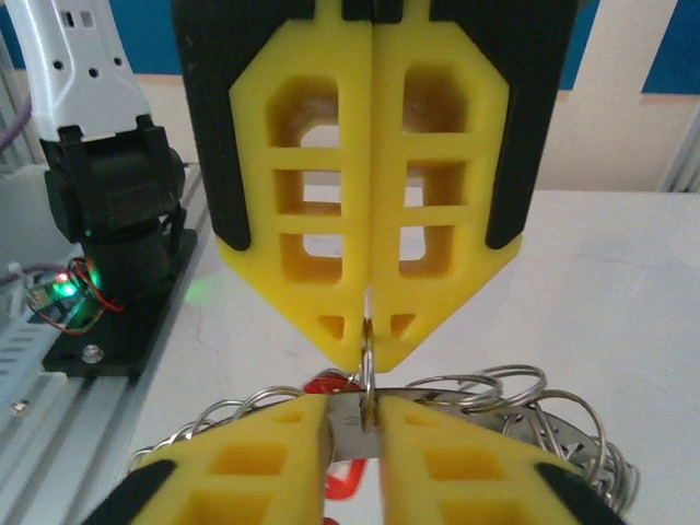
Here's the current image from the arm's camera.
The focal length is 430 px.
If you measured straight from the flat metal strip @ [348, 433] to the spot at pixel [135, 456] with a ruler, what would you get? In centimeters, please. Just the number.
21.7
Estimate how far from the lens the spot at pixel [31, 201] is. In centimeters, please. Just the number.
51.9
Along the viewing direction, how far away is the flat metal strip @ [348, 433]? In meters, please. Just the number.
0.093
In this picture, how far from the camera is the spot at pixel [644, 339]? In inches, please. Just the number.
14.4
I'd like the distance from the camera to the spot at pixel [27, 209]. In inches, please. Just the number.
19.8
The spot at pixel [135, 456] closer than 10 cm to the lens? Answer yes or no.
No
